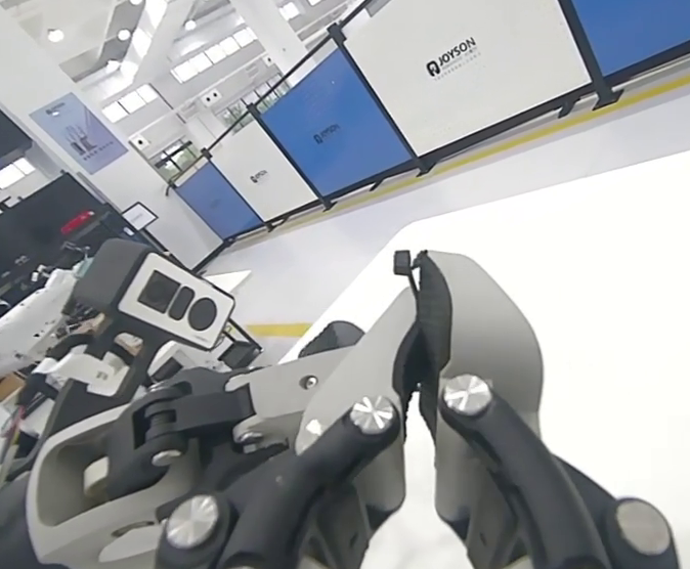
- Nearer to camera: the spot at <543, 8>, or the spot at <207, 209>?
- the spot at <543, 8>
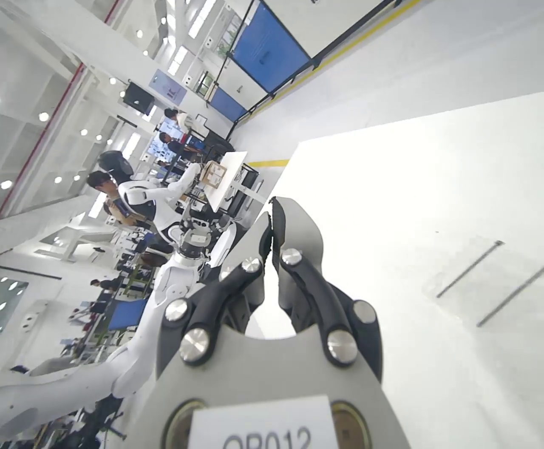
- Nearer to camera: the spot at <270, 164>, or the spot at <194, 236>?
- the spot at <194, 236>
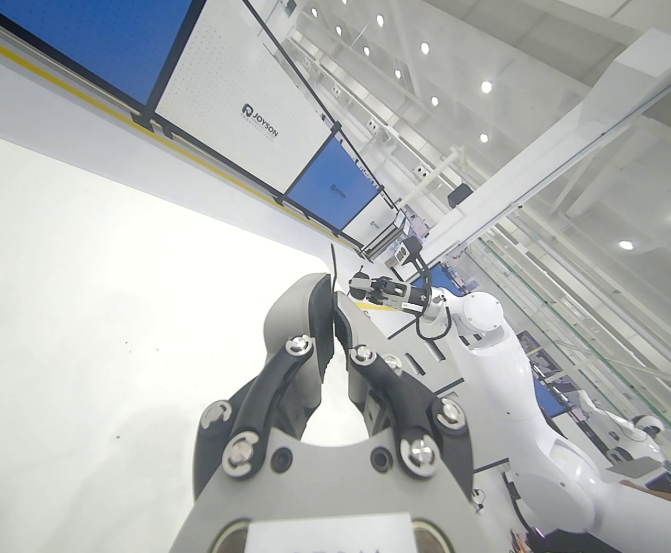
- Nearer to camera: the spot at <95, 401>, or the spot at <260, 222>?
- the spot at <95, 401>
